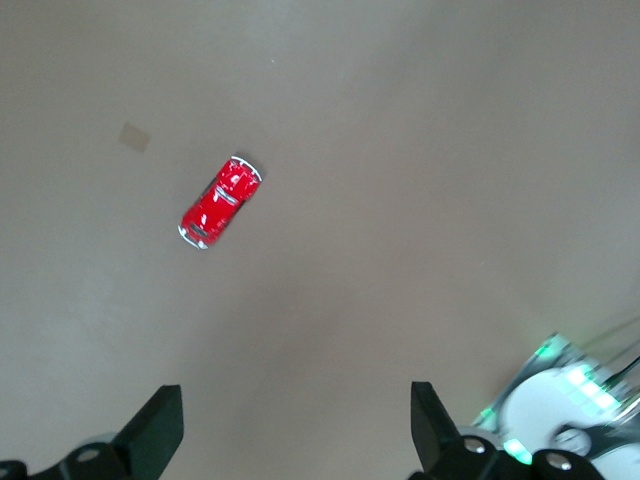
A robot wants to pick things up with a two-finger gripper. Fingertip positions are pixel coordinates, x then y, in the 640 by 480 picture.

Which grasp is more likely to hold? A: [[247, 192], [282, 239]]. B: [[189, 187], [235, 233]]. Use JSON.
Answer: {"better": "B", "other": "finger_hits_object"}

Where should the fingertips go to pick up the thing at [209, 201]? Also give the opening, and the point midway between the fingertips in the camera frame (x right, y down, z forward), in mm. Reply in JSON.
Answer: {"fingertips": [[195, 186], [242, 221]], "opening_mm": 67, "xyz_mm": [-123, -48, 460]}

